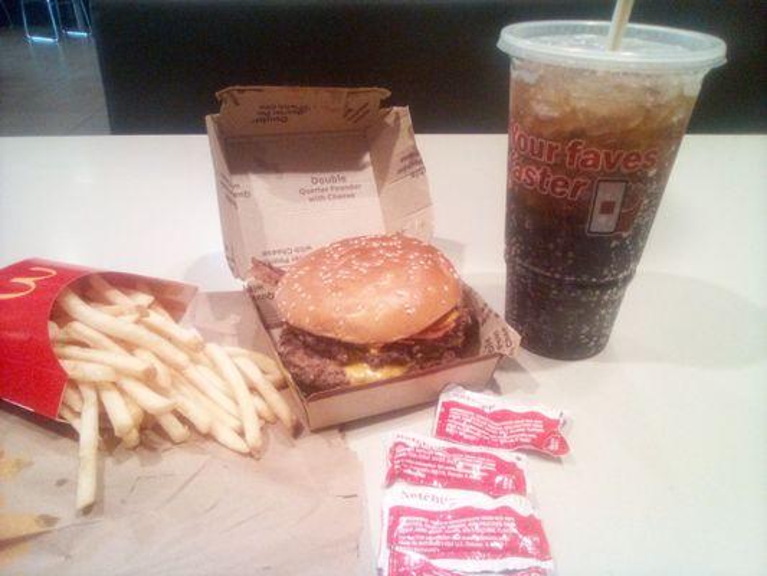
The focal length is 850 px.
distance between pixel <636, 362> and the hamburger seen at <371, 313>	15 cm
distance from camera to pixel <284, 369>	43 cm
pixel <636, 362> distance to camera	47 cm
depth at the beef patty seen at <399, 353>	43 cm
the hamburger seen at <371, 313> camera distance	42 cm
